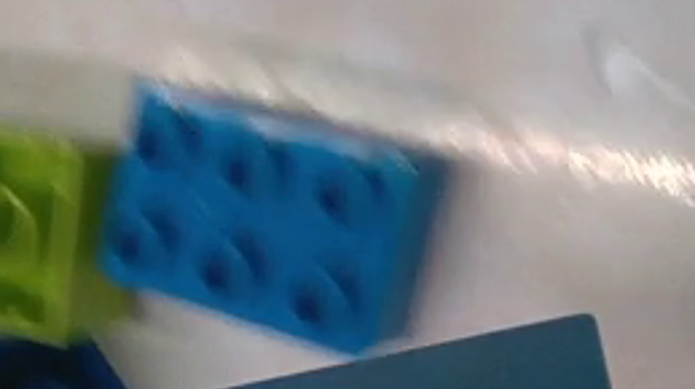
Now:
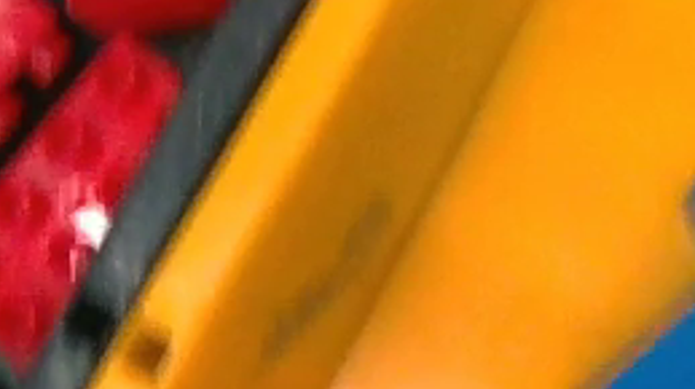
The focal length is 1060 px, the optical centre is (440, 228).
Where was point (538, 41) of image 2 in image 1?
out of view
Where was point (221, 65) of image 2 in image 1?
out of view
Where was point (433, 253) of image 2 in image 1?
out of view
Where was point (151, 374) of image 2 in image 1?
out of view
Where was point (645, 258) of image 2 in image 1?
out of view
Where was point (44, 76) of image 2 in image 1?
out of view
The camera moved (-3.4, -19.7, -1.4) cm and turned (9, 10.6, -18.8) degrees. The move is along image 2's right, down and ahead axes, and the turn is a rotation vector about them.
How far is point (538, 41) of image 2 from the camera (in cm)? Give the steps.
In image 1: out of view, so can't triangulate
Depth ~ 22.1 cm
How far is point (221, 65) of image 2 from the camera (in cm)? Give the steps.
In image 1: out of view, so can't triangulate
Depth ~ 14.8 cm
